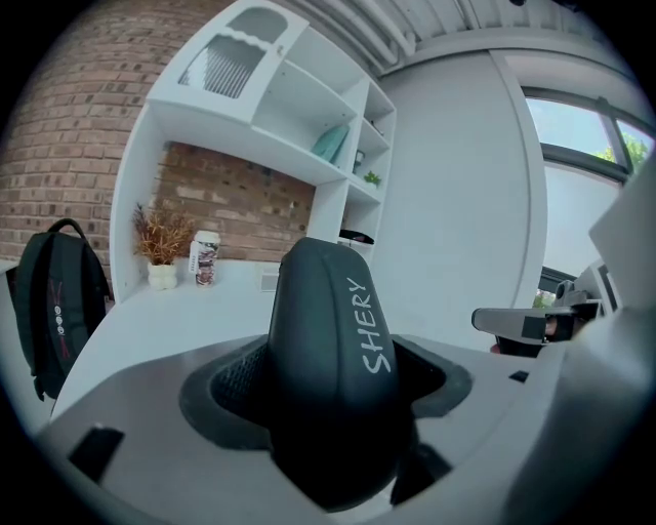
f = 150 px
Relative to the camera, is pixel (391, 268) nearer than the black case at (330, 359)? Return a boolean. false
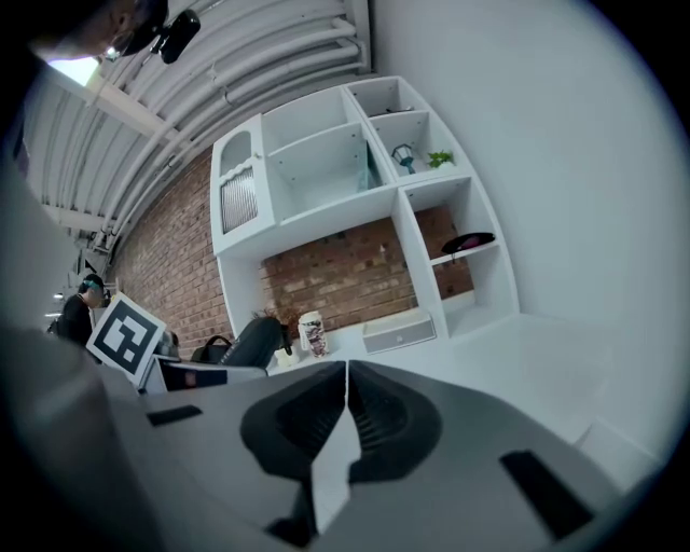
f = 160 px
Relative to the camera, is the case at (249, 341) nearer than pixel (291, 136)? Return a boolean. true
